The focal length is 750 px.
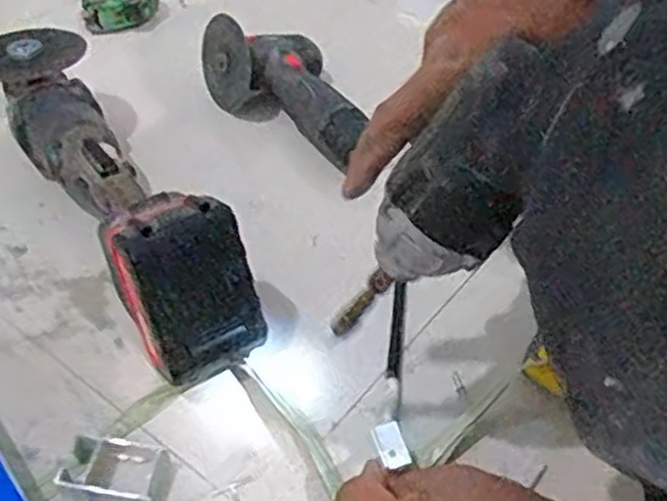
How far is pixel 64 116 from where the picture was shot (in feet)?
2.069

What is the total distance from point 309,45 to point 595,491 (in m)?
0.497

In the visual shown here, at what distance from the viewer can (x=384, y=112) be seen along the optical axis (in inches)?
15.23

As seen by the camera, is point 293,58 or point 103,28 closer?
point 293,58

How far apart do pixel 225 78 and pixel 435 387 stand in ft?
1.231

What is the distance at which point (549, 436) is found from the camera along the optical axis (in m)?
0.509

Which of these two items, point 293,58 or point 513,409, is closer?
point 513,409

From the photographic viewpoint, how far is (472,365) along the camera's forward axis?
559 mm

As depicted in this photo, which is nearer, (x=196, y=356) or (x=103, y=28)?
(x=196, y=356)

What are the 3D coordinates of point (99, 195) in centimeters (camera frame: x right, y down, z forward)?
(-18.1, -4.2, 59.1)

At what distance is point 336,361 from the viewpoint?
55.0 cm

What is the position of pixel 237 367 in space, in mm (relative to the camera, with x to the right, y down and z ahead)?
(-67, 82, 533)

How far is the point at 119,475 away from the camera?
48.5cm

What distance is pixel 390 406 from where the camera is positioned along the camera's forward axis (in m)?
0.521

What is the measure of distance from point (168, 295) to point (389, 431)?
0.167m

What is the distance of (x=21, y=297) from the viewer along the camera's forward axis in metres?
0.585

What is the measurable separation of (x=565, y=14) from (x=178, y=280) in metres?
0.287

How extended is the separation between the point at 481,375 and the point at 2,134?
49.0cm

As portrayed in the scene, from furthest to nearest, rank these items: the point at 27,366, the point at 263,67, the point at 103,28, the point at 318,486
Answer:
1. the point at 103,28
2. the point at 263,67
3. the point at 27,366
4. the point at 318,486

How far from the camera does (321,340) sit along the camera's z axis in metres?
0.561

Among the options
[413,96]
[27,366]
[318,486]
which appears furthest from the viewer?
[27,366]

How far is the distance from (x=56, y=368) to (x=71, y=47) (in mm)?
290

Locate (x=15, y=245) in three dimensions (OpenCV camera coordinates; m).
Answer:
(-0.262, -0.004, 0.630)
